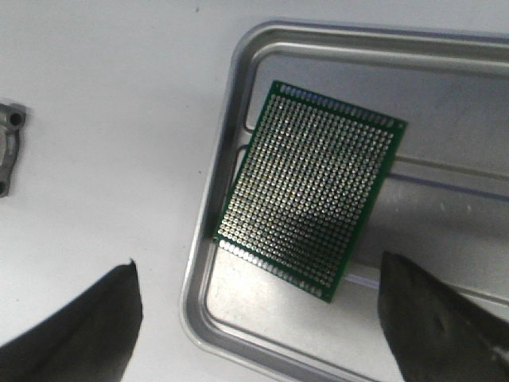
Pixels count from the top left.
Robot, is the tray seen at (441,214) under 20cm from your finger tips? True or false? True.
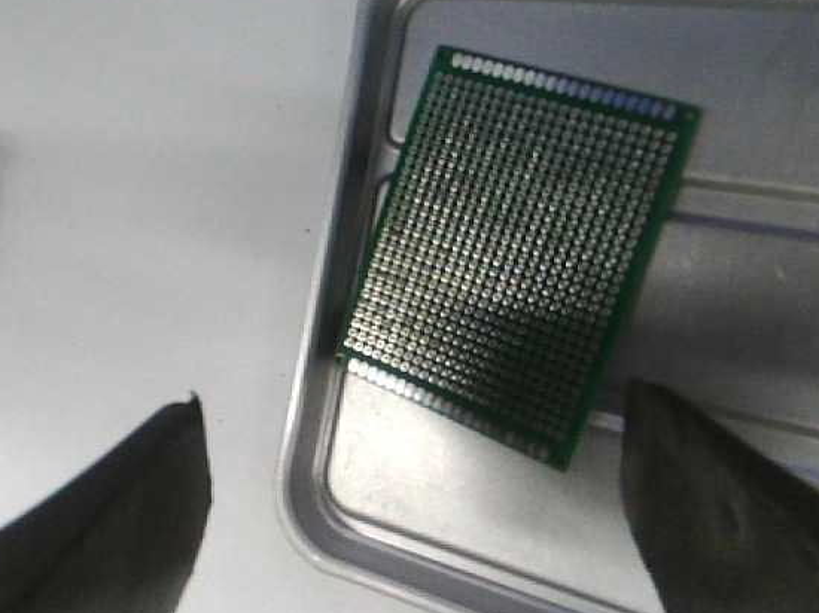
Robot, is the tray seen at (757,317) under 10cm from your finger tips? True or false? True.
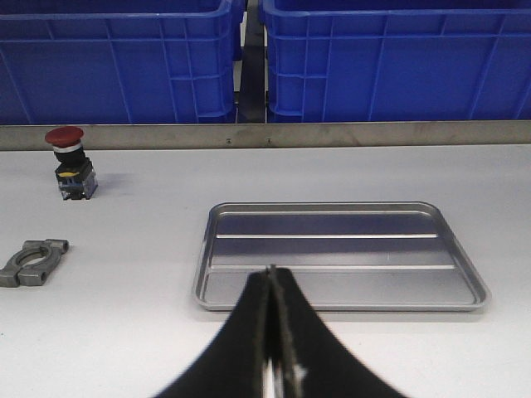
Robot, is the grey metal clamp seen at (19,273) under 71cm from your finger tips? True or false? True.
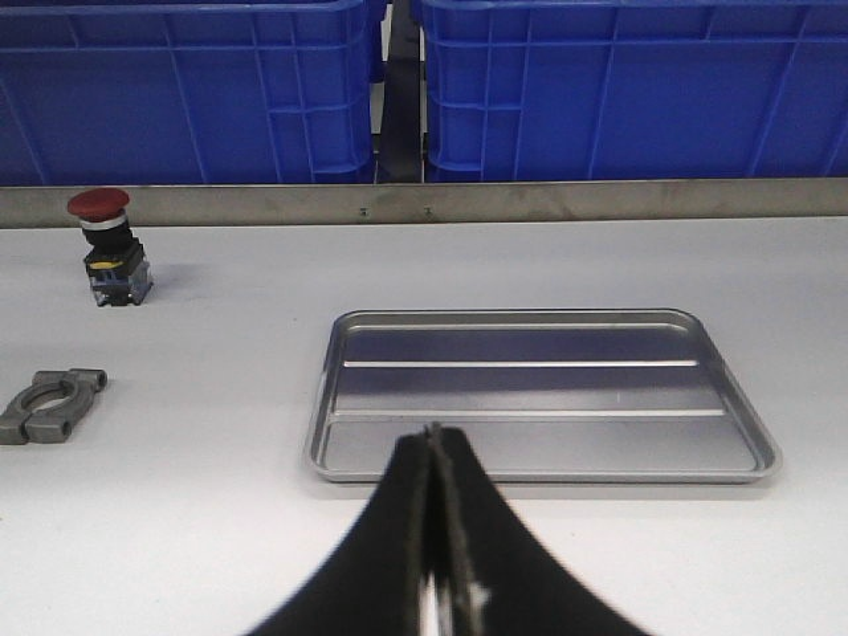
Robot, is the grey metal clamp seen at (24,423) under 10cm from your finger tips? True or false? False.
